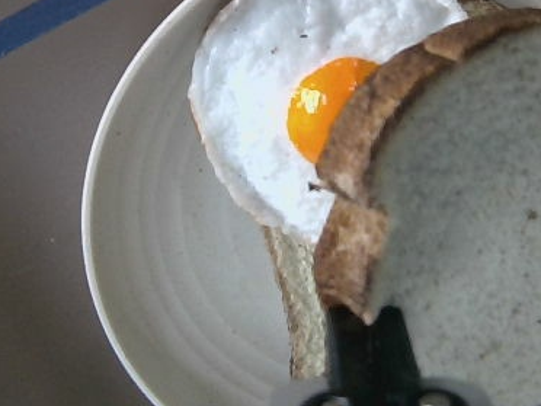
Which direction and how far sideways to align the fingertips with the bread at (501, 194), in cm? 3.2 right
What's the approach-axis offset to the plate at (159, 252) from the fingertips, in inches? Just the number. 2.8
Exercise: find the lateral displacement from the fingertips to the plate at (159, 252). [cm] 6.5 left
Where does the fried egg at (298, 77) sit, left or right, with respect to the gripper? left
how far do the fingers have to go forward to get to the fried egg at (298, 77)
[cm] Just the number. 4.6
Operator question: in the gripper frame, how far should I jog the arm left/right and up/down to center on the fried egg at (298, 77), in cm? 1.6 left / 6.1 up
